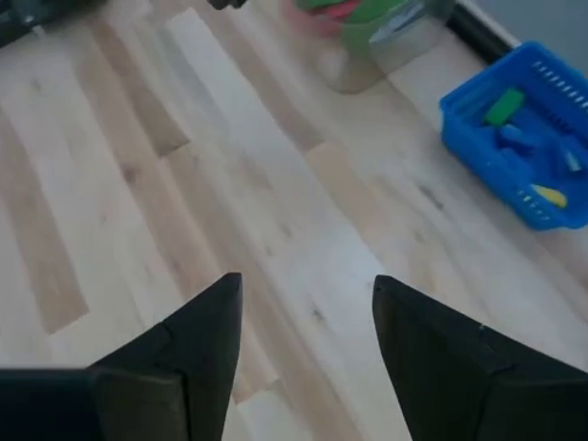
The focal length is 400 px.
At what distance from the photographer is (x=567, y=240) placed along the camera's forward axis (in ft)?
1.209

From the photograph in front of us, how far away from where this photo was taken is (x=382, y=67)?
0.445 metres

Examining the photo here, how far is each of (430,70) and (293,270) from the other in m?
0.268

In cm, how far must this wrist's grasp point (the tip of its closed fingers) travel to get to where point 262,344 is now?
26.4

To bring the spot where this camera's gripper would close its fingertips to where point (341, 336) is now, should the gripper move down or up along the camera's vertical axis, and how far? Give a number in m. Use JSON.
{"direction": "down", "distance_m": 0.083}

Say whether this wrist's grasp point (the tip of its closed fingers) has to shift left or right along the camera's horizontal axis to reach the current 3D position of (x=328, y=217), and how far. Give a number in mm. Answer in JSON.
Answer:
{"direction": "right", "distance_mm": 29}

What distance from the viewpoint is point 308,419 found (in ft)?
1.086

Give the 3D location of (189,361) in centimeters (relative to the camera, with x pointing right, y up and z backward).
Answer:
(-1.6, -2.2, -6.1)

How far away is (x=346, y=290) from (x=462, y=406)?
11.92 inches

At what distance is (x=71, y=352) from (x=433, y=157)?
0.400m

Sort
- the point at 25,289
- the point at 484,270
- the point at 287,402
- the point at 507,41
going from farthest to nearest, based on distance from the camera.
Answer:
the point at 507,41 → the point at 25,289 → the point at 484,270 → the point at 287,402

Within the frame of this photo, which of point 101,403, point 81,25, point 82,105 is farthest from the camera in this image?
point 81,25

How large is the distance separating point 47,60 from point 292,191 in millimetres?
381

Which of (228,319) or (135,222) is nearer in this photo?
(228,319)

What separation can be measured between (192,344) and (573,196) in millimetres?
412

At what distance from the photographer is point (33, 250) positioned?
405 mm

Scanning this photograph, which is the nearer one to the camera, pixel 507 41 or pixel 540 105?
pixel 540 105

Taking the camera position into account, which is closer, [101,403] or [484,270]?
[101,403]

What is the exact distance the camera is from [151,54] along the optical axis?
0.489m

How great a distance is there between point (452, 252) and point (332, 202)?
4.72 inches

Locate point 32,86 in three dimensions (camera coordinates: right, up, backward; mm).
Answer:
(-335, 172, -488)

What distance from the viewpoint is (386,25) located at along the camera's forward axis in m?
0.378

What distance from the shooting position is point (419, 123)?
0.423 metres

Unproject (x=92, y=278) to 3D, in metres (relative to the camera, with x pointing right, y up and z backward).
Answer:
(-0.203, -0.059, -0.389)

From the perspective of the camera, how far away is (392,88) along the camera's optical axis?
440 mm

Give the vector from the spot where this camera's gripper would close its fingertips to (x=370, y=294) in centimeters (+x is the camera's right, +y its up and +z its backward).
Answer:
(6.4, -4.8, -25.4)

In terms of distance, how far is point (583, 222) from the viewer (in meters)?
0.314
